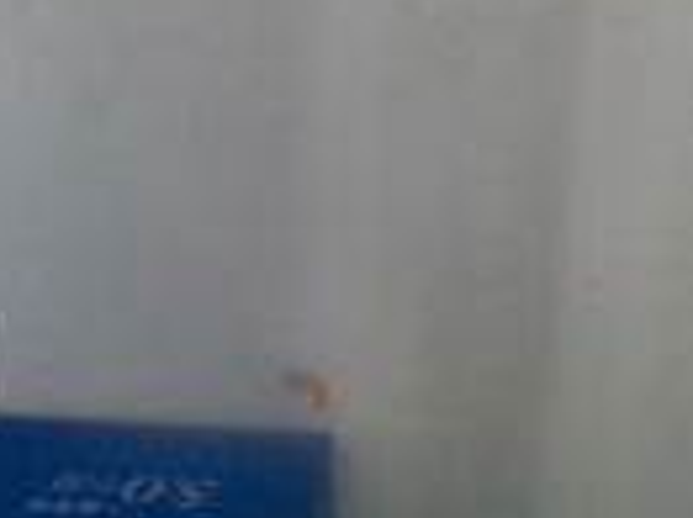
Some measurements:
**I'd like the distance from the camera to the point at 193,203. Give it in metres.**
roughly 0.240 m

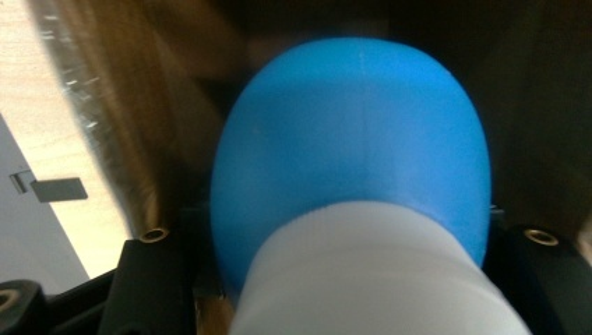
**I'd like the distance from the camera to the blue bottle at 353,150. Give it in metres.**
roughly 0.075 m

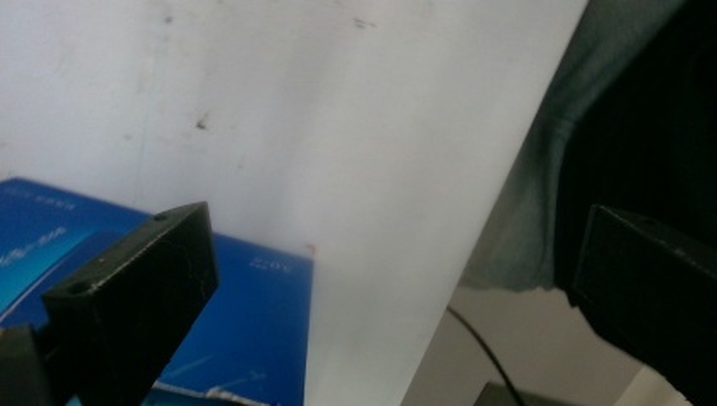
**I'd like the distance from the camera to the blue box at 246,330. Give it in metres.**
roughly 0.225 m

